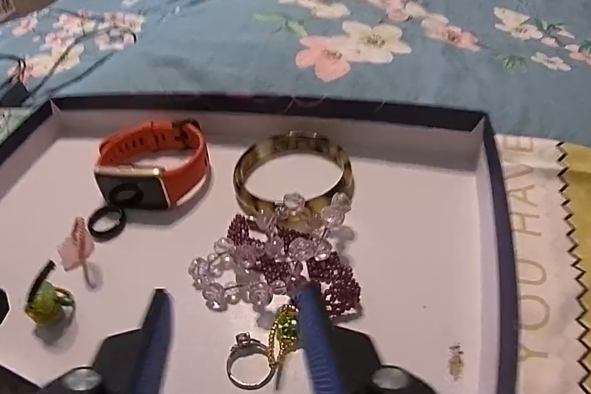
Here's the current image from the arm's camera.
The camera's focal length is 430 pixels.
Input: Would the orange watch at pixel x=128, y=186 go between two walls 0.09 m apart?
Output: yep
Input: Could you tell me how far apart the pink charm at pixel x=74, y=252 and the orange watch at pixel x=128, y=186 really are in meters? Use a full sentence.
Output: Taking depth into account, the pink charm at pixel x=74, y=252 and the orange watch at pixel x=128, y=186 are 0.044 m apart.
Input: Need depth of the pink charm at pixel x=74, y=252 from the camera. I need it in meters. Use a full sentence.
Output: From where the picture was taken, the pink charm at pixel x=74, y=252 is about 0.207 m away.
